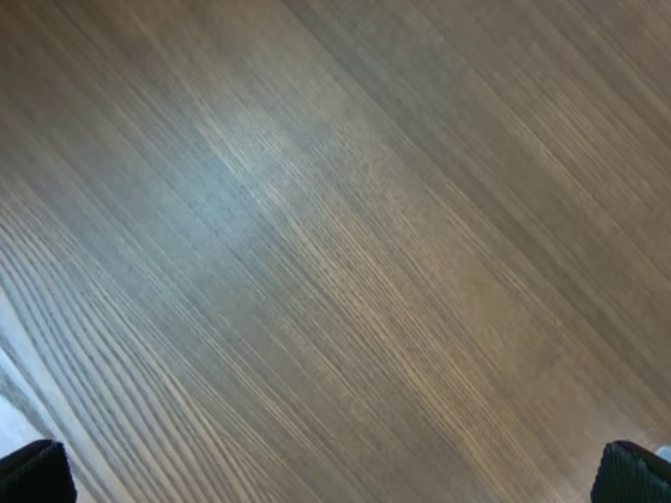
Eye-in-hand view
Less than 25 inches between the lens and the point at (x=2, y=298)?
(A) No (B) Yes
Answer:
B
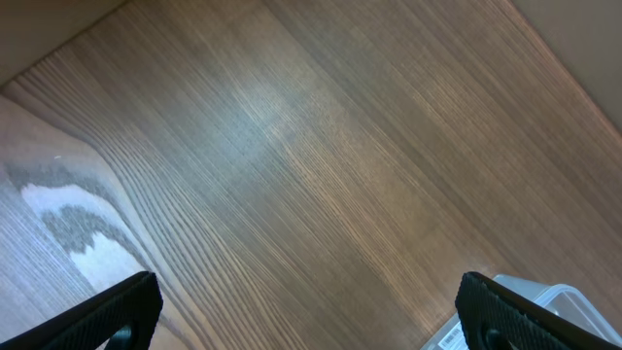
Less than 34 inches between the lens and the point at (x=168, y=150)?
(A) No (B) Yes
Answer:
B
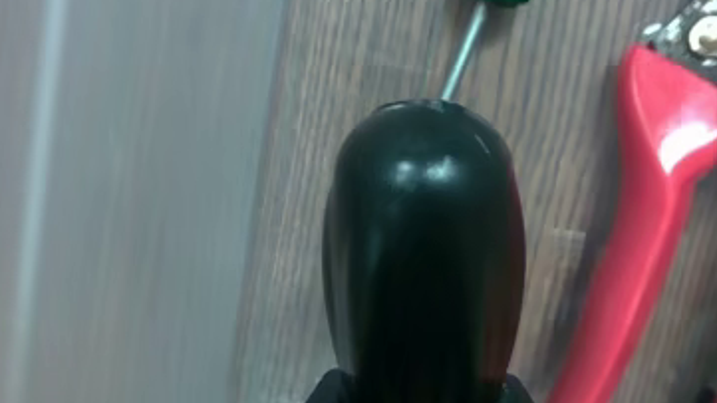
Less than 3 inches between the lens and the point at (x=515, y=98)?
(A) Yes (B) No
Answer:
B
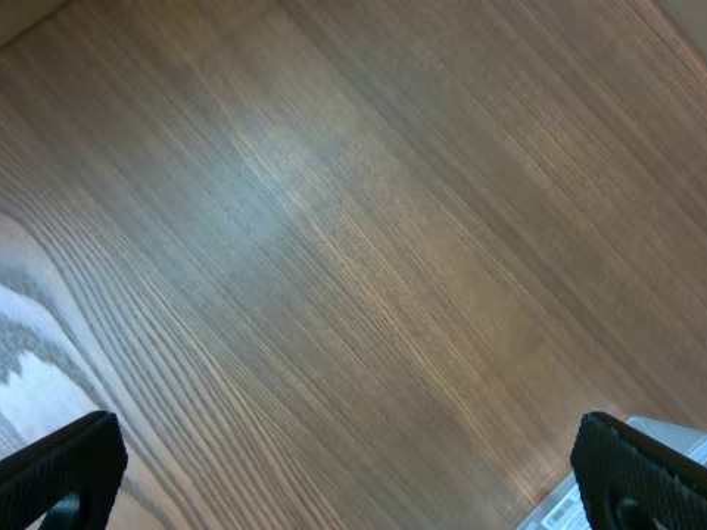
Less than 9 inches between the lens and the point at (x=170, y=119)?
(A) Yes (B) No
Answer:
B
